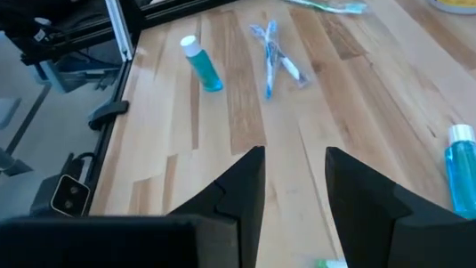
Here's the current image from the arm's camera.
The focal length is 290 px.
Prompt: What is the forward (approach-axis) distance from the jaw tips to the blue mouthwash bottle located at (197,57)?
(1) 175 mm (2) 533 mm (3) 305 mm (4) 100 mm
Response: (3) 305 mm

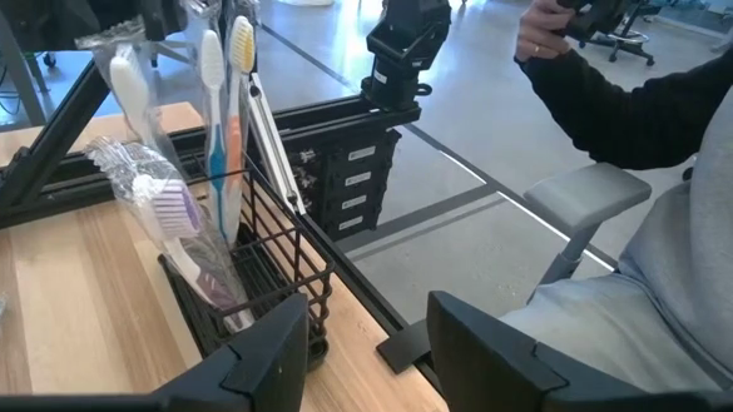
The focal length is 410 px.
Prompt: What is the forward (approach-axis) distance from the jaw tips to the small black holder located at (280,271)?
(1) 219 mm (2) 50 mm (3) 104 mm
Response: (1) 219 mm

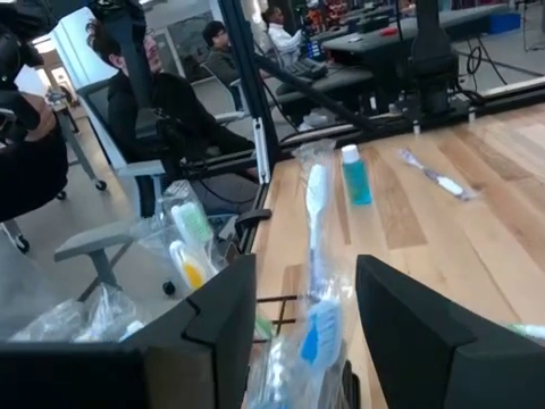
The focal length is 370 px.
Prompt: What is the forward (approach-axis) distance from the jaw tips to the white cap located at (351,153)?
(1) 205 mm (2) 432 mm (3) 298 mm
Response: (2) 432 mm

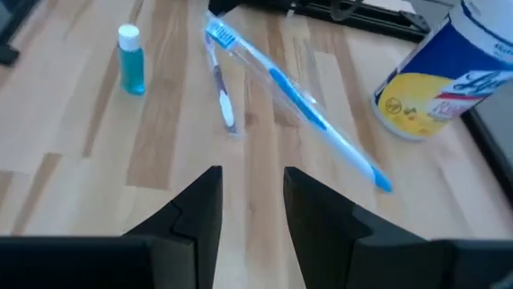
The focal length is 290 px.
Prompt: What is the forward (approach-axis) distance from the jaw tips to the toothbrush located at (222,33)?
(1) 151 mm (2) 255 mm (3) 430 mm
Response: (1) 151 mm

